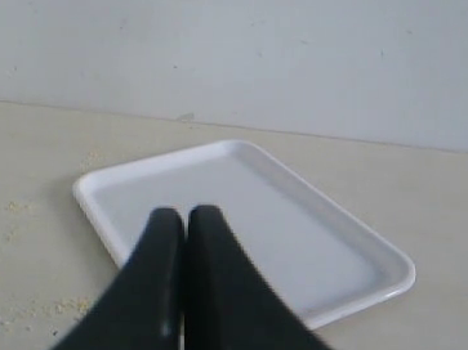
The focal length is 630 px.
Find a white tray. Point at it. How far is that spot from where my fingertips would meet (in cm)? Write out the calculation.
Where the fingertips would meet: pixel (186, 251), depth: about 12.0 cm
White tray: pixel (325, 263), depth: about 48.6 cm
Ahead = object depth - fingertip depth = 48.6 - 12.0 = 36.6 cm
Right of the fingertips: about 10.5 cm
Down from the fingertips: about 10.6 cm
Total distance = sqrt(ahead^2 + right^2 + down^2) = sqrt(36.6^2 + 10.5^2 + 10.6^2) = 39.5 cm
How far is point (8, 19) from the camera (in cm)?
74.4
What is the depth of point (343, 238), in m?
0.52
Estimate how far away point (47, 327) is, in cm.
42.9
